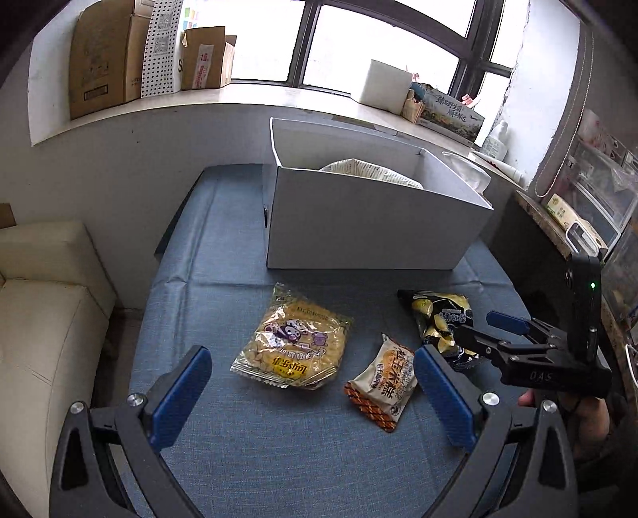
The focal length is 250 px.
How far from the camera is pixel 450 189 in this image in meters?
0.338

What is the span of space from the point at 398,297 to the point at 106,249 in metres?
0.736

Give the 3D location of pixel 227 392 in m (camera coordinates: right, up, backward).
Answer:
(-0.070, -0.093, -0.172)

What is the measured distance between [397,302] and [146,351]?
0.882 feet

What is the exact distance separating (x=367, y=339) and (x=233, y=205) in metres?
0.262

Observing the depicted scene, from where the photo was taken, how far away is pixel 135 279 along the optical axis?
0.614m

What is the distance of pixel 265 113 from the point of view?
36.8cm

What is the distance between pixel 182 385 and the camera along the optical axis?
7.7 centimetres

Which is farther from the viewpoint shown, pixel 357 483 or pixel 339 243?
pixel 339 243

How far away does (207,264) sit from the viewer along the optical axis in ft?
0.837

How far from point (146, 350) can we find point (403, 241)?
0.296 metres

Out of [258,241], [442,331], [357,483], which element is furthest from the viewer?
[258,241]

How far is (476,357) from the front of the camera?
0.696 feet

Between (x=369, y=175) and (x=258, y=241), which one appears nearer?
(x=258, y=241)

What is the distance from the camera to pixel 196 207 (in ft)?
1.053

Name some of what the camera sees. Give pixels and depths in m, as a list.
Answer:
- blue tabletop [279, 458]: 0.145 m
- small corn snack [382, 383]: 0.185 m
- yellow noodle packet [295, 339]: 0.199 m

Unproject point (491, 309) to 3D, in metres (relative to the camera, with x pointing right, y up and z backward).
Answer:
(0.271, -0.051, -0.304)

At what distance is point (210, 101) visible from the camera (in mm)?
350
